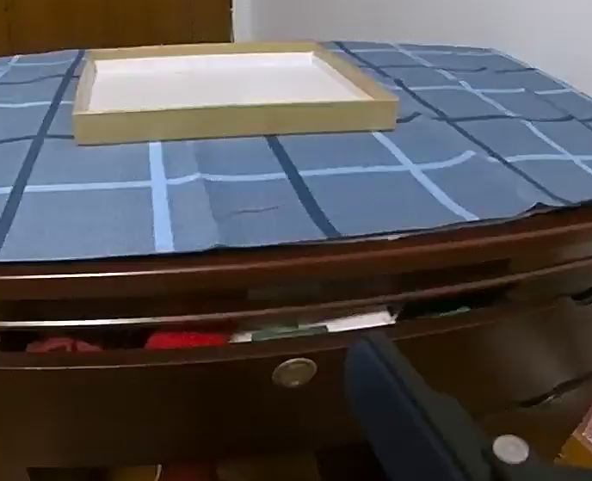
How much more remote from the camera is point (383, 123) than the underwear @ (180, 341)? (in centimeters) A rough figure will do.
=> about 18 centimeters
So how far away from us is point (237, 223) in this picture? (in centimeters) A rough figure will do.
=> about 35 centimeters
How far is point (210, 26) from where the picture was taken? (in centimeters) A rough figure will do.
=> about 165 centimeters
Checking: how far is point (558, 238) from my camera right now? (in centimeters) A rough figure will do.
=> about 41 centimeters
